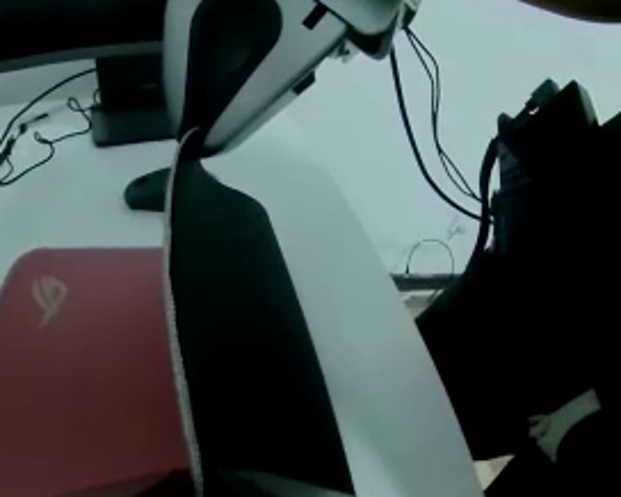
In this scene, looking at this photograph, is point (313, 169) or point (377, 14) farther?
point (313, 169)

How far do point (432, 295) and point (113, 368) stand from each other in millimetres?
1458

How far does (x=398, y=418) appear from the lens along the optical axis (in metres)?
0.243

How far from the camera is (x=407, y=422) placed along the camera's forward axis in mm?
242

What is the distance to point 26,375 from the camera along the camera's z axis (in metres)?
0.172

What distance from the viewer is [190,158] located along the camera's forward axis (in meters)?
0.184

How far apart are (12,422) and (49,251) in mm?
173

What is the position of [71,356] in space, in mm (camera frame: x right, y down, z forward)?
(-166, 75, 195)

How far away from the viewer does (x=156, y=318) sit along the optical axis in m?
0.244

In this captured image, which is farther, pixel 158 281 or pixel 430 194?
pixel 430 194

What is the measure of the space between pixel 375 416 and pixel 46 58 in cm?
57.1

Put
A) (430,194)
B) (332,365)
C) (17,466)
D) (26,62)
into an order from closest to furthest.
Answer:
(17,466), (332,365), (26,62), (430,194)

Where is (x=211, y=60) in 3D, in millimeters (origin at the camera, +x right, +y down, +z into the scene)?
(-51, -110, 186)

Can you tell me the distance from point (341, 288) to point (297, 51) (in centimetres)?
21.2

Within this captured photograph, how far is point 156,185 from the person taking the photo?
0.348m

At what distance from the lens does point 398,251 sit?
1339mm

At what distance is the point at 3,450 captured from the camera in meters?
0.130

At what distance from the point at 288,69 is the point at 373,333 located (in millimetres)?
214

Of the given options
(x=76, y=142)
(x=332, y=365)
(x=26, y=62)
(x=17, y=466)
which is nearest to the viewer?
(x=17, y=466)

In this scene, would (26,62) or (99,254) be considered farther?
(26,62)

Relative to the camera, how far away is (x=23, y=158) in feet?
1.249

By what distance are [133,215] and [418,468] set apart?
0.347 metres

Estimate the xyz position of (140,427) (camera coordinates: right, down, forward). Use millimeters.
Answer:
(-102, 113, 177)
